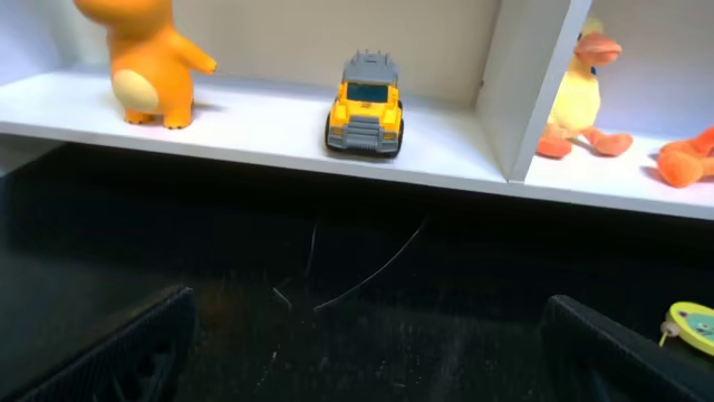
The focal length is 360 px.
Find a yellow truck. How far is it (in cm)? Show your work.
Location: (365, 103)
Endpoints: (334, 98), (402, 107)
Size in pixels = √((402 − 334)² + (107 − 98)²) = 69 px
Real size ≈ 5.5 cm
Distance = focal length × real size ÷ size in pixels = 360 × 5.5 ÷ 69 = 28.7 cm
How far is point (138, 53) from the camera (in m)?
0.296
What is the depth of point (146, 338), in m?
0.078
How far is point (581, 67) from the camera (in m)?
0.324
